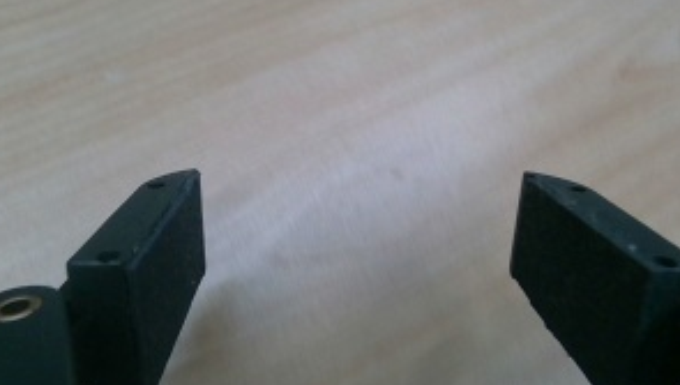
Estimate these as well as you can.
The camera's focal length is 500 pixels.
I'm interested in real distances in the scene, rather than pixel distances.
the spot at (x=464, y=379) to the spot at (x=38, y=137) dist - 4.8 inches
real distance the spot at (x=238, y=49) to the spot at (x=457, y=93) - 2.7 inches
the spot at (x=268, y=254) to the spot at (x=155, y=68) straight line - 2.7 inches
